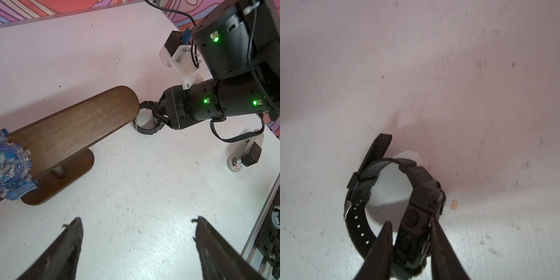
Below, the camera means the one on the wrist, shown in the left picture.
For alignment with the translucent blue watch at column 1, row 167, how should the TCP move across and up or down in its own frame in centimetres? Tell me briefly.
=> I'd say 10.9 centimeters left and 1.2 centimeters up.
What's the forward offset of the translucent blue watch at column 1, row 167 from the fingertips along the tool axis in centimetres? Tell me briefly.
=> It's 3.9 centimeters.
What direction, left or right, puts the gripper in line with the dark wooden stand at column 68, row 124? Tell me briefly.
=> My answer: left.
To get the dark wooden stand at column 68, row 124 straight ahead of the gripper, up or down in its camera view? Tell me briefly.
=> Should be up.
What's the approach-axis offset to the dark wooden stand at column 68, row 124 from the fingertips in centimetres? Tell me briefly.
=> The dark wooden stand at column 68, row 124: 8.9 centimeters.
